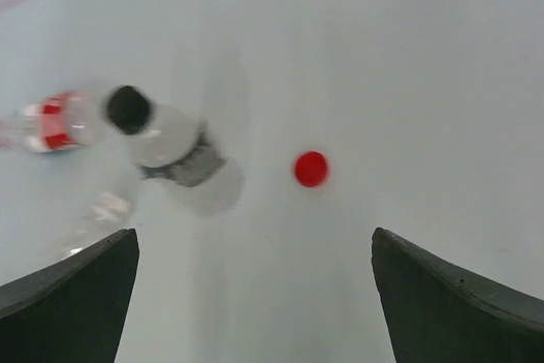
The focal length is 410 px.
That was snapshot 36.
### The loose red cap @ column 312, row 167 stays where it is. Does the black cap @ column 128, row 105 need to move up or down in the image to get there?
Down.

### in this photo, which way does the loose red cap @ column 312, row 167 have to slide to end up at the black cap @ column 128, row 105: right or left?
Left.

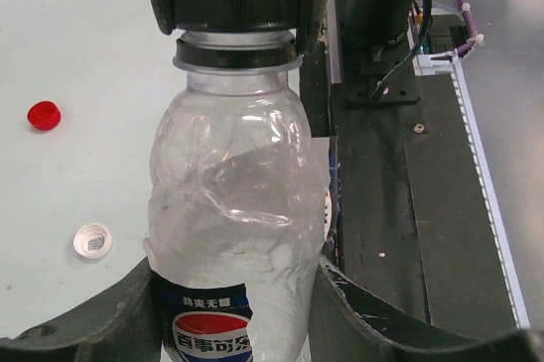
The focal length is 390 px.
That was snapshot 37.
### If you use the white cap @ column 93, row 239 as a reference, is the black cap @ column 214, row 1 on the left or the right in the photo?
Right.

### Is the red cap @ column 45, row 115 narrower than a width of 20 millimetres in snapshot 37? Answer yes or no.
No.

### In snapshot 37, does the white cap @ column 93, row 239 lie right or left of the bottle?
Left.

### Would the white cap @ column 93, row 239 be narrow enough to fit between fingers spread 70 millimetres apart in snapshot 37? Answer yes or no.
Yes.

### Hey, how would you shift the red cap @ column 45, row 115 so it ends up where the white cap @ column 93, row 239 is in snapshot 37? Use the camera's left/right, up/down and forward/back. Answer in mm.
76 millimetres to the right; 125 millimetres down; 62 millimetres back.

